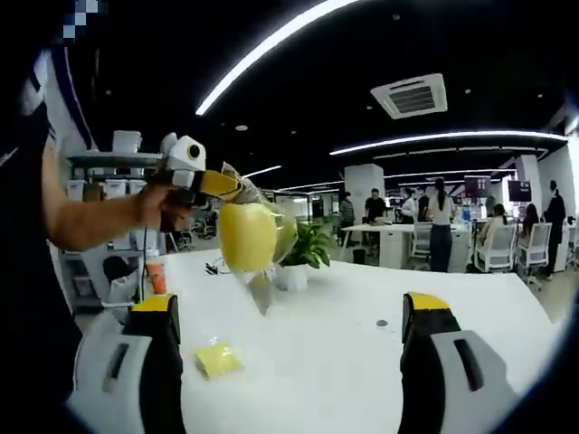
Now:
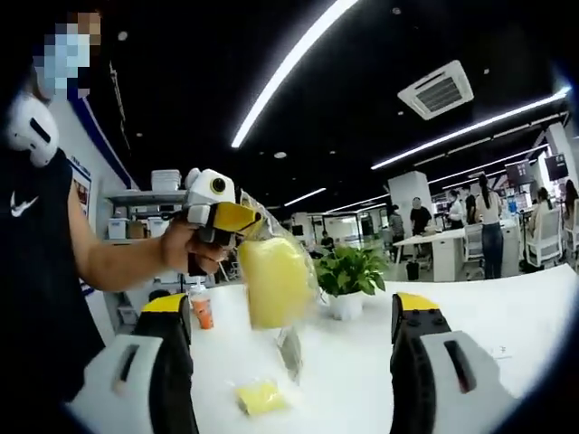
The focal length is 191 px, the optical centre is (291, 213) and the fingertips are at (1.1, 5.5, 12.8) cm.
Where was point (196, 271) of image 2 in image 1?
[168, 229]
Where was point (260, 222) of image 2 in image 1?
[239, 191]
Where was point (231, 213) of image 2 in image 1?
[215, 180]
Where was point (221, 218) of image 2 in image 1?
[206, 184]
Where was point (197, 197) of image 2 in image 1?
[177, 162]
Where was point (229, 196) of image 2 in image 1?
[201, 163]
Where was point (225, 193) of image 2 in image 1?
[199, 159]
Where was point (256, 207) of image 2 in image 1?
[238, 178]
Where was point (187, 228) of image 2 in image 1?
[165, 189]
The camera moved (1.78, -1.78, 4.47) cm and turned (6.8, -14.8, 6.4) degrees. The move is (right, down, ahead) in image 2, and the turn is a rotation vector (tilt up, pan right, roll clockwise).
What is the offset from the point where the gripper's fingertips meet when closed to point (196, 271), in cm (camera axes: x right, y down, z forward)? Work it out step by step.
Match in image 1: (168, 229)
Lens distortion: too large to triangulate
Estimated depth ~ 25.4 cm
Right of the camera ~ -14.3 cm
Down from the camera ~ 8.9 cm
Offset = (right, down, depth) - fingertips = (-14.3, 8.9, 25.4) - (1.1, 5.5, 12.8) = (-15.4, 3.4, 12.6) cm
Between the fingers? no
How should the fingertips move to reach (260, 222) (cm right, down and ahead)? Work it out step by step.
Match in image 1: (239, 191)
Lens distortion: too large to triangulate
Estimated depth ~ 16.1 cm
Right of the camera = (x - centre x) * depth / focal length = (260 - 291) * 16.1 / 191 = -2.6 cm
Down from the camera = (y - centre y) * depth / focal length = (222 - 213) * 16.1 / 191 = 0.8 cm
Offset = (right, down, depth) - fingertips = (-2.6, 0.8, 16.1) - (1.1, 5.5, 12.8) = (-3.7, -4.7, 3.3) cm
Between the fingers? no
